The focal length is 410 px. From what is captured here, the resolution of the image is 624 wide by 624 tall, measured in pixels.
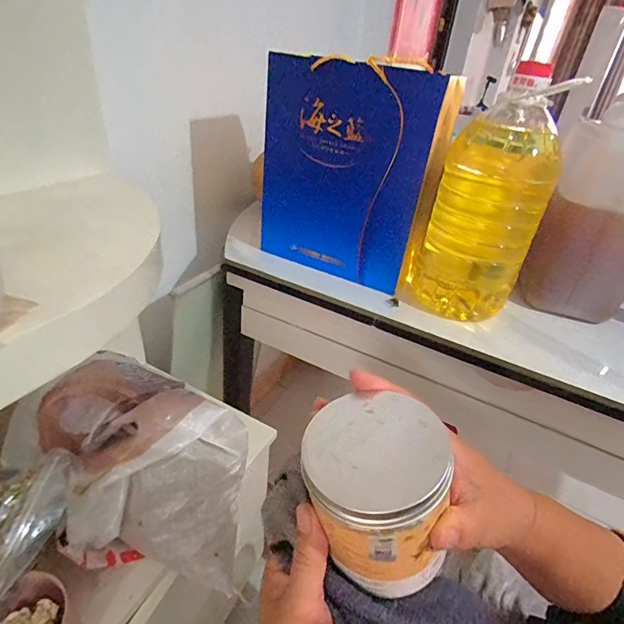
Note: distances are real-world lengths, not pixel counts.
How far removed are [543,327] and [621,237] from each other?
0.568 ft

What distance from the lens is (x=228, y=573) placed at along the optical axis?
20.41 inches

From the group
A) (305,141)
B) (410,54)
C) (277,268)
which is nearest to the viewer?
(305,141)

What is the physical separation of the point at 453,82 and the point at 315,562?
1.962ft

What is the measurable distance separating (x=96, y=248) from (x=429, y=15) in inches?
59.10

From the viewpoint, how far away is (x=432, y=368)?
0.661m

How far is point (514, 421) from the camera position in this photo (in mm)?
632

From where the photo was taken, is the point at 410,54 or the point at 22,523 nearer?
the point at 22,523

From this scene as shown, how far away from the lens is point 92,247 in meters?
0.452

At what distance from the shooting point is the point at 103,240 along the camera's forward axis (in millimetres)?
466

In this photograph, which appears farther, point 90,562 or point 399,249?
point 399,249

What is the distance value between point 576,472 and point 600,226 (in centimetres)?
37.7

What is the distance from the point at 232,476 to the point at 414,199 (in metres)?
0.467

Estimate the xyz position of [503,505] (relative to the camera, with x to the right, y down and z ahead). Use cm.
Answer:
(12.8, 12.9, 27.1)

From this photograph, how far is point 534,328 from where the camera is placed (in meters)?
0.648

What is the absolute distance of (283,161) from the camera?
26.64 inches

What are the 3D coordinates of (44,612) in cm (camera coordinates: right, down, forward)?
(-28.1, 31.6, 43.0)

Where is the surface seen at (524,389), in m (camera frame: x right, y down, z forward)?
(0.309, 0.113, 0.591)

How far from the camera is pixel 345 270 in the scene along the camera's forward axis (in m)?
0.711

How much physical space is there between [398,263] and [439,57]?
6.723 ft

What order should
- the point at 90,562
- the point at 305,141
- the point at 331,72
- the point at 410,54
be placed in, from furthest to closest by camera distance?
1. the point at 410,54
2. the point at 305,141
3. the point at 331,72
4. the point at 90,562

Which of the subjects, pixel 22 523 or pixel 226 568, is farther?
pixel 226 568

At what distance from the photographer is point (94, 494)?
1.476 ft
